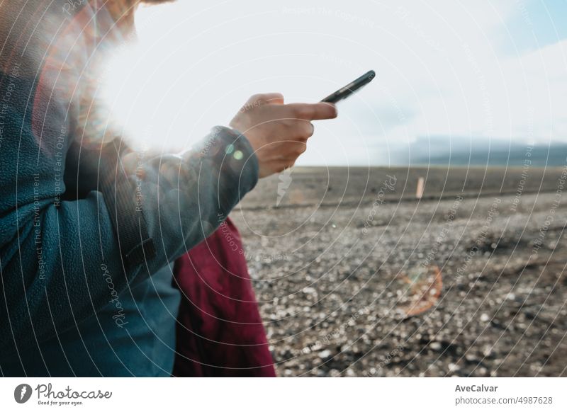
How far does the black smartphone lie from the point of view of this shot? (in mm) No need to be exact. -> 977
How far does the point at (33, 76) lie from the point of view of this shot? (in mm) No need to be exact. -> 671
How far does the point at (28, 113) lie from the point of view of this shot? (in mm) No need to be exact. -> 664
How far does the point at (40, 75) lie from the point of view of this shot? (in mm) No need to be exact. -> 677
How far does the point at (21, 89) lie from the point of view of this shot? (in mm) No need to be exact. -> 660
